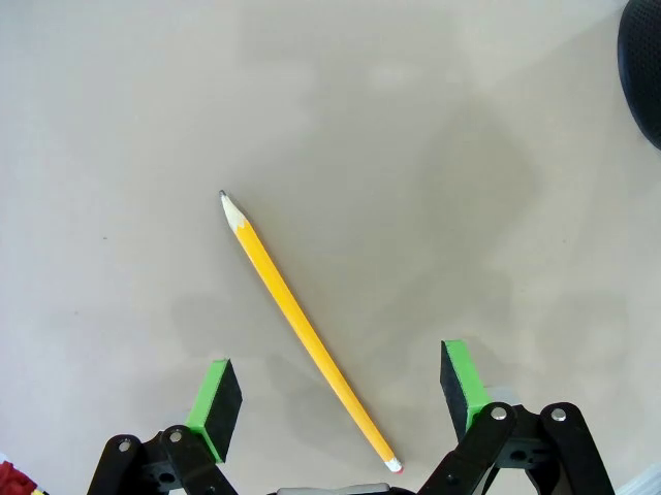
<question>distance camera the spot at pixel <332, 348>
Write numbers in words.</question>
<answer>Seventeen centimetres.</answer>
<question>am i right that the spot at pixel <75, 419> is further from camera than the spot at pixel <566, 37></question>
<answer>Yes.</answer>
<question>Of the spot at pixel <447, 130> and the yellow-orange pencil seen at <305, 328>, which is a longer way from the camera?</question>
<answer>The yellow-orange pencil seen at <305, 328>.</answer>
<question>depth of the spot at pixel <74, 327> relative to the spot at pixel <561, 276>, how much more
Write numbers in words.</question>
<answer>Three centimetres.</answer>
<question>What depth does the camera see the spot at pixel <309, 404> at? Write numbers in words.</question>
<answer>Nineteen centimetres.</answer>
<question>Find the distance between the spot at pixel <561, 276> and the spot at pixel <447, 130>. Write numbers in words.</question>
<answer>Nine centimetres.</answer>
